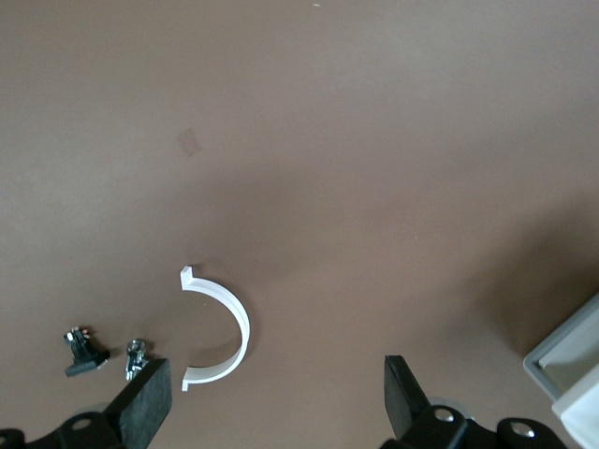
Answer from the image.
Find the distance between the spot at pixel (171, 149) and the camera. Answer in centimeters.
45 cm

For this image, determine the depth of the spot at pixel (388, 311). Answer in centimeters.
51 cm

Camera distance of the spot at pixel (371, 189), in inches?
18 in

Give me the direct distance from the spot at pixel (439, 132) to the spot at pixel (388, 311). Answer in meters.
0.25 m

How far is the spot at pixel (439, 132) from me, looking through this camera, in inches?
17 in

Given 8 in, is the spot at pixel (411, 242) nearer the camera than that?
no

